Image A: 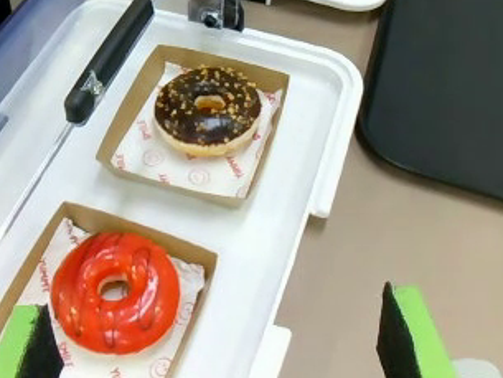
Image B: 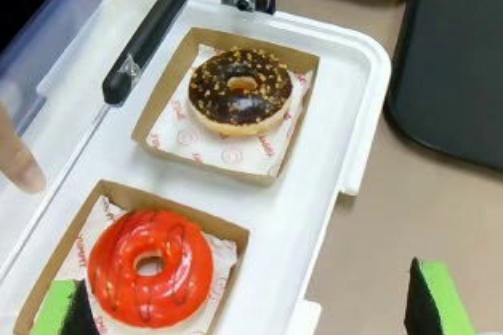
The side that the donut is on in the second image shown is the left.
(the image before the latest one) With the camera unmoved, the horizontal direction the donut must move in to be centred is right.
